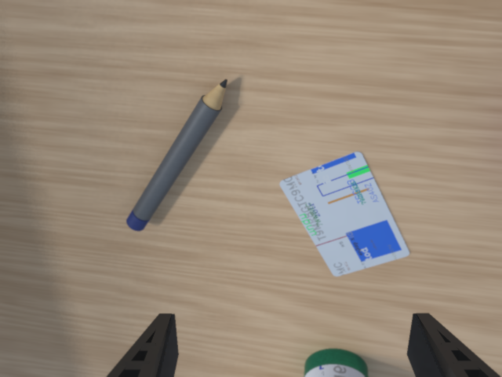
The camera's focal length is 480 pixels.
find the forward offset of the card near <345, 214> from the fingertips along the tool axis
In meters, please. around 0.159 m
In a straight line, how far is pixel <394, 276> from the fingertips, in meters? around 0.203 m
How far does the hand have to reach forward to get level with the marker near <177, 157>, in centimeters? around 15.2 cm
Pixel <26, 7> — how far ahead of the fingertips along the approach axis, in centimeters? around 16.3 cm
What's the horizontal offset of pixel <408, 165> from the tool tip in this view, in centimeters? right 7.7 cm
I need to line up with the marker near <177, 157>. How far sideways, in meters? left 0.058 m
